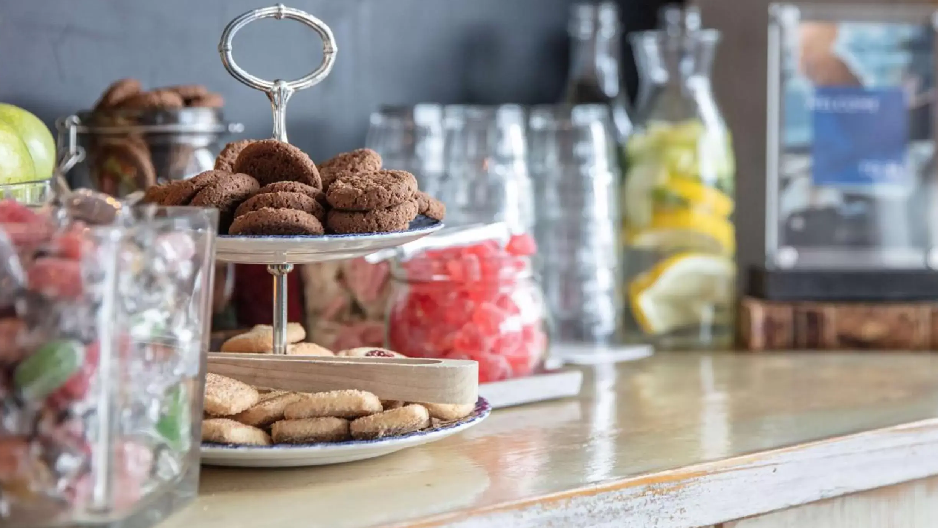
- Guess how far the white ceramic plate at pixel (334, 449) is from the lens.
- 1198 millimetres
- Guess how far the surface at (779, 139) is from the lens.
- 1776 millimetres
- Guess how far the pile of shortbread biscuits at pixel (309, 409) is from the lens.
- 1215 millimetres
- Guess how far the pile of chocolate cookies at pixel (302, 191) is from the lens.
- 1236 millimetres
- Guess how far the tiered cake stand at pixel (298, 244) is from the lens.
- 1206 millimetres
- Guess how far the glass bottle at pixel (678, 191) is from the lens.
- 1733 millimetres
